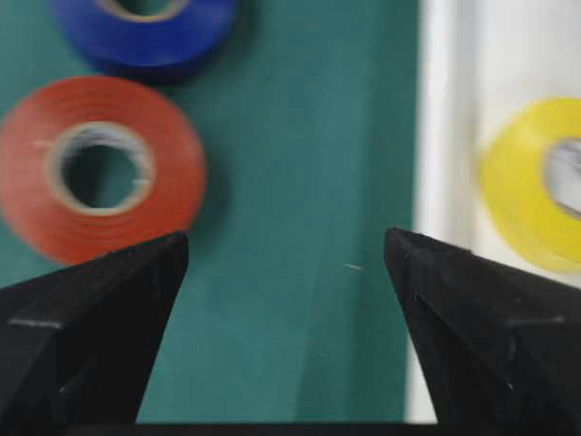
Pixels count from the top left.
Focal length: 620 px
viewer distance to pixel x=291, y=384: 24 cm
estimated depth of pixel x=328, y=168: 27 cm
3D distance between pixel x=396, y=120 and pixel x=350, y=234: 6 cm
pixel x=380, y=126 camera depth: 27 cm
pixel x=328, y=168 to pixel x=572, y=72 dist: 13 cm
